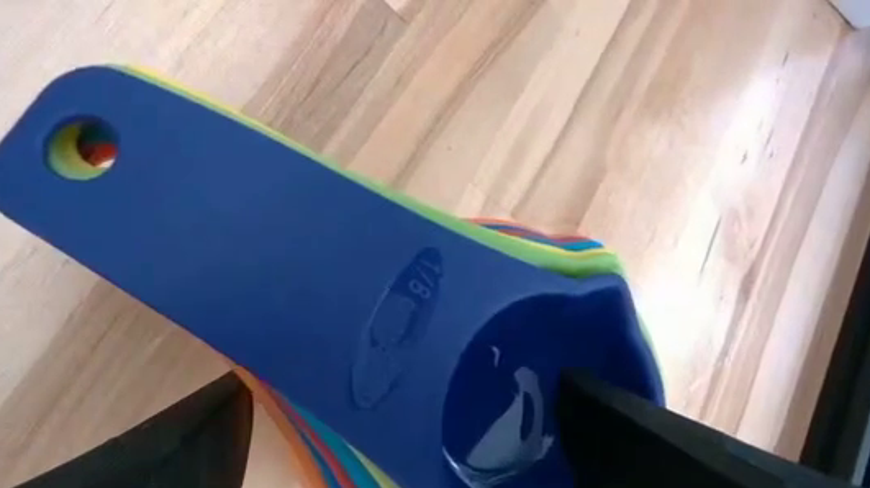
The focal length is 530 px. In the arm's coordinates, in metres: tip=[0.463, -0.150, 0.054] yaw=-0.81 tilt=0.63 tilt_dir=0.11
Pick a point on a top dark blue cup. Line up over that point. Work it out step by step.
Top dark blue cup: pixel (497, 408)
Going straight down, the gripper lands at: (410, 388)
Gap right in the picture ≈ 0.011 m
Gap up in the picture ≈ -0.003 m
Picture right, in the arm's axes = (cos(yaw), sin(yaw)) = (cos(-0.81), sin(-0.81)) = (0.689, -0.724)
Picture up, in the arm's axes = (-sin(yaw), cos(yaw)) = (0.724, 0.689)
Move = gap right · picture right + gap up · picture up = 0.011 · (0.689, -0.724) + (-0.003) · (0.724, 0.689) = (0.005, -0.010) m
Goal = tip + move = (0.463, -0.150) + (0.005, -0.010) = (0.468, -0.160) m
Length of the move = √(0.005² + (-0.010)²) = 0.011 m
Lined up before moving (within 0.02 m)? 0.011 < 0.02, so yes
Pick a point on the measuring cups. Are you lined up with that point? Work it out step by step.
Measuring cups: pixel (330, 311)
Going straight down, the gripper lands at: (410, 388)
Gap right in the picture ≈ -0.026 m
Gap up in the picture ≈ 0.013 m
Picture right, in the arm's axes = (cos(yaw), sin(yaw)) = (cos(-0.81), sin(-0.81)) = (0.689, -0.724)
Picture up, in the arm's axes = (-sin(yaw), cos(yaw)) = (0.724, 0.689)
Move = gap right · picture right + gap up · picture up = -0.026 · (0.689, -0.724) + 0.013 · (0.724, 0.689) = (-0.009, 0.028) m
Goal = tip + move = (0.463, -0.150) + (-0.009, 0.028) = (0.454, -0.122) m
Length of the move = √((-0.009)² + 0.028²) = 0.029 m
Lined up (within 0.02 m)? 0.029 ≥ 0.02, so no
